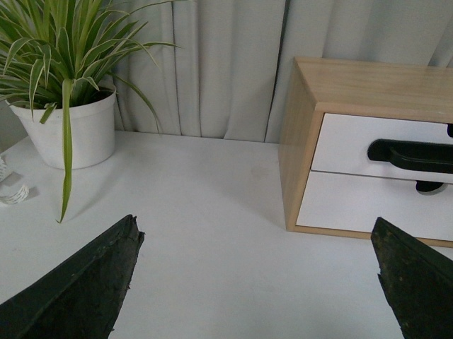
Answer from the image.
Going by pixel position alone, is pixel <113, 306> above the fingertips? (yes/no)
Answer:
no
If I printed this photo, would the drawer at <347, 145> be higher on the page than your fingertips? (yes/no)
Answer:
yes
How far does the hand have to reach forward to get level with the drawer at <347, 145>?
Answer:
~23.5 centimeters
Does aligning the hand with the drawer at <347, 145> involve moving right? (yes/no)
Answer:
yes
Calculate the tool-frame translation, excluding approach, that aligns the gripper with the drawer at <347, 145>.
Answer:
right 13.8 centimeters, down 7.1 centimeters
